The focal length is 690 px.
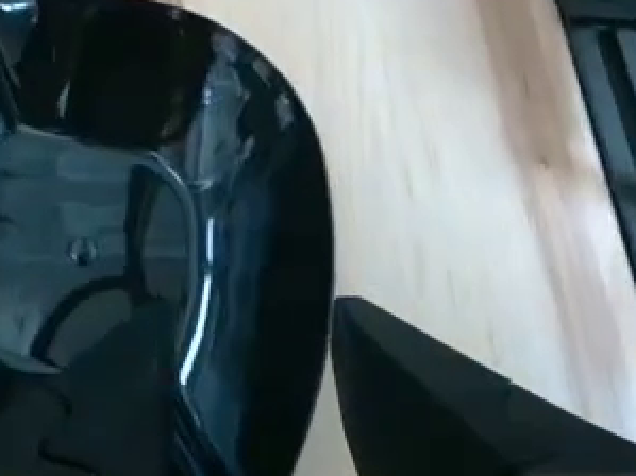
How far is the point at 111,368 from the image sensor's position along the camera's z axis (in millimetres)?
76

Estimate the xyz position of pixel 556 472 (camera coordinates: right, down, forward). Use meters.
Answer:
(0.019, 0.019, 0.061)

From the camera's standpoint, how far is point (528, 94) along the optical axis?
175 millimetres

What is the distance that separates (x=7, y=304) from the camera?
0.114 metres

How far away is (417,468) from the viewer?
8.0cm

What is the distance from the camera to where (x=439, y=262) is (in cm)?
15.3

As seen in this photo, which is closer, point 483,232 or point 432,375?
point 432,375

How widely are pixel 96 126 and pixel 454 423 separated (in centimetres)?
8.7

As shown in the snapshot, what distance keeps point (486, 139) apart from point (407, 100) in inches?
0.79

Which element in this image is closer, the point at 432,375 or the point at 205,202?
the point at 432,375

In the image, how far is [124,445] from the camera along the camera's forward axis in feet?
0.213

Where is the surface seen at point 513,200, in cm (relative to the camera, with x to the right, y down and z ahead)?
(4.3, -0.9, 16.4)

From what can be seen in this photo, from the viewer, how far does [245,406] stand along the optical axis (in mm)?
122

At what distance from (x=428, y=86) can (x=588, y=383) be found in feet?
0.240

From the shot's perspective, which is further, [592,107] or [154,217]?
[592,107]

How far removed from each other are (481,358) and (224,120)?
0.232 feet

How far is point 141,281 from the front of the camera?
0.122m

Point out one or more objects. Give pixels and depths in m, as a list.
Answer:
- near-edge plate (43, 226): 0.120 m
